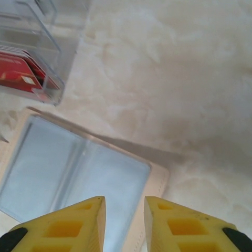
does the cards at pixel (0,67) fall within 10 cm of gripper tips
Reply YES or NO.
NO.
